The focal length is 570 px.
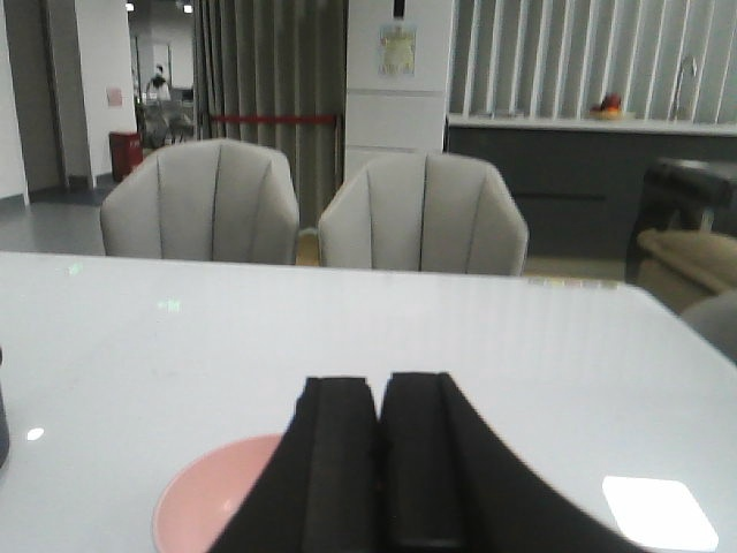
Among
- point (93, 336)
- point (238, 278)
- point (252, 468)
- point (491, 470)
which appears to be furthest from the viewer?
point (238, 278)

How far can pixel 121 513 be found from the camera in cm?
39.8

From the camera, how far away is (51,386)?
562 mm

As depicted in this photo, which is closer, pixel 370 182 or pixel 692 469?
pixel 692 469

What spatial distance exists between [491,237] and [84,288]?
847 mm

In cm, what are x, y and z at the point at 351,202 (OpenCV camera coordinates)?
(-3.2, -14.5, 134.2)

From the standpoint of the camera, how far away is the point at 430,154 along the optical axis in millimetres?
1435

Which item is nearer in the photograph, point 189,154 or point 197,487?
point 197,487

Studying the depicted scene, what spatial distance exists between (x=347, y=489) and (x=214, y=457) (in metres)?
0.321

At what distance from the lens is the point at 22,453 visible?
458 mm

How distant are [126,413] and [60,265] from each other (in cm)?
51.0

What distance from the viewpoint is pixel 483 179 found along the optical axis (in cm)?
135.0

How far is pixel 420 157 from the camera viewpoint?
142.4cm

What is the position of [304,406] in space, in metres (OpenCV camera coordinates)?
(-0.011, 0.026, 0.104)

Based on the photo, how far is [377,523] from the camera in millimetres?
78

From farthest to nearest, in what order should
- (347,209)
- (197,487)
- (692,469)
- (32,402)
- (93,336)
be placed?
(347,209)
(93,336)
(32,402)
(692,469)
(197,487)

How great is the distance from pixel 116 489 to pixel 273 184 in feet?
3.369

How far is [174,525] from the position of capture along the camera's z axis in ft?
1.089

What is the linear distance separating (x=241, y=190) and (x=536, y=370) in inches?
39.32

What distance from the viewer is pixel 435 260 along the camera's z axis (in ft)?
4.551

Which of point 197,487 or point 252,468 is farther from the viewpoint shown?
point 252,468

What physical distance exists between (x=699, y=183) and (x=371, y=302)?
1493 millimetres

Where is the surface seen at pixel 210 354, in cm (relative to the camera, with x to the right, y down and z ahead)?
(-17.5, 10.2, 64.0)
